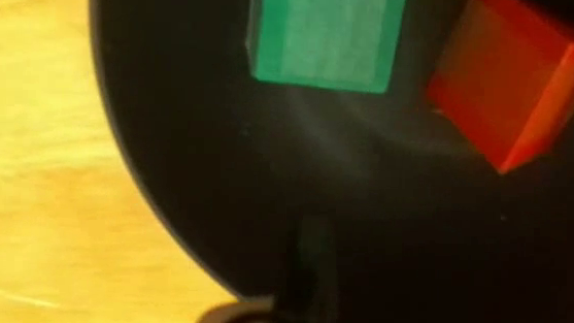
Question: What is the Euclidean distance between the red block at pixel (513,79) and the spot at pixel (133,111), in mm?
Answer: Best guess: 101 millimeters.

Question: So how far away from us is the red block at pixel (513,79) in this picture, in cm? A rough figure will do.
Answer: That's 21 centimeters.

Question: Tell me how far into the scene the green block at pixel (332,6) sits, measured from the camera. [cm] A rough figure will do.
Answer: Estimated at 20 centimeters.

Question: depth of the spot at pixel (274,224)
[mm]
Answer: Roughly 224 millimeters.

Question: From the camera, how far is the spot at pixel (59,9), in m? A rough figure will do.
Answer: The camera is 0.25 meters from the spot at pixel (59,9).

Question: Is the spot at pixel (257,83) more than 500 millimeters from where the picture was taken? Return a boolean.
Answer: False

